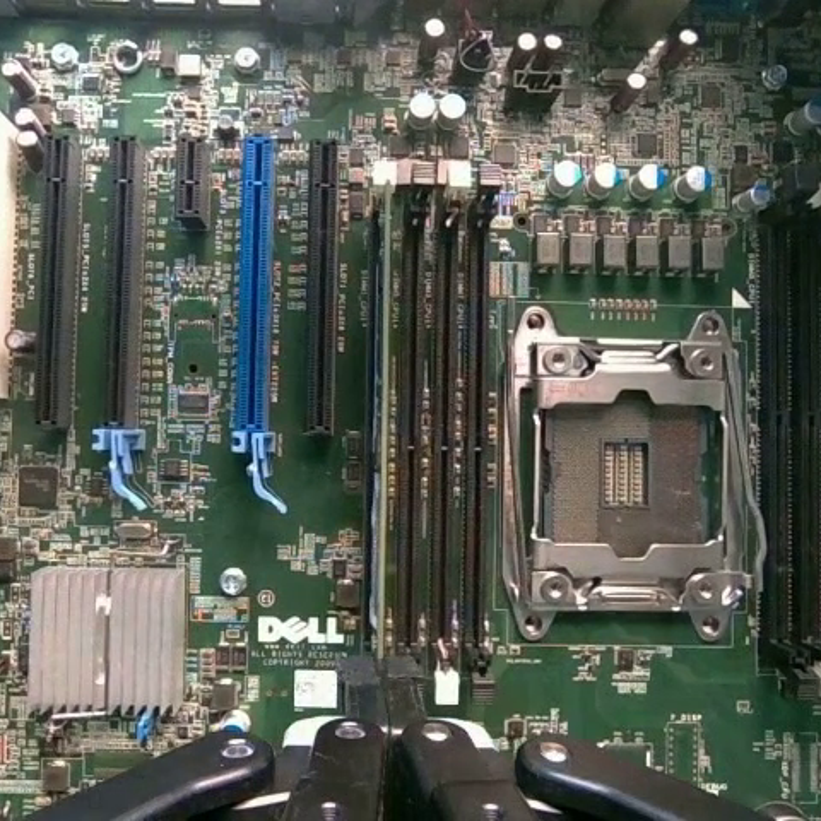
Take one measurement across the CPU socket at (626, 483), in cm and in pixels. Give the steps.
Real size ≈ 8.4 cm
Edges: (626, 341), (626, 609)
Size in the image = 609 − 341 = 268 px
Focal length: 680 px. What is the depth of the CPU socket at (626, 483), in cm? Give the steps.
Distance from the camera = focal length × real size ÷ size in the image = 680 × 8.4 ÷ 268 = 21.3 cm
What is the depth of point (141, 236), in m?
0.210
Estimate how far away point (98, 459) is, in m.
0.212
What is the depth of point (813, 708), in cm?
21.2
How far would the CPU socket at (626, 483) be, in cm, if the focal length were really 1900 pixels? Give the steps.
Distance from the camera = focal length × real size ÷ size in the image = 1900 × 8.4 ÷ 268 = 59.6 cm
